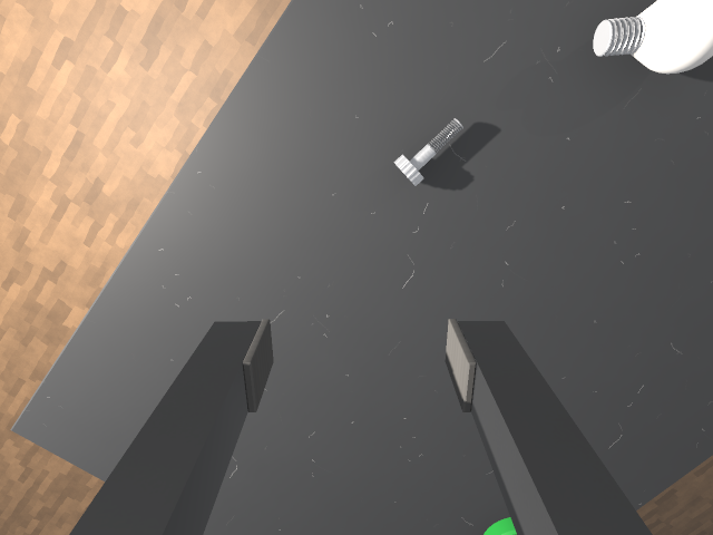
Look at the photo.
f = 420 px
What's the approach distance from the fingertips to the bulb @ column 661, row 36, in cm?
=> about 23.4 centimetres
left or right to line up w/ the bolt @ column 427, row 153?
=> right
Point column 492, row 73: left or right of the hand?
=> right
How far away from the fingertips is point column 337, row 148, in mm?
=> about 283 millimetres
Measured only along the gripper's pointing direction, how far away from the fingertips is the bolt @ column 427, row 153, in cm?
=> about 26.0 centimetres
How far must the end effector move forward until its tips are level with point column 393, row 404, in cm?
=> about 27.4 centimetres
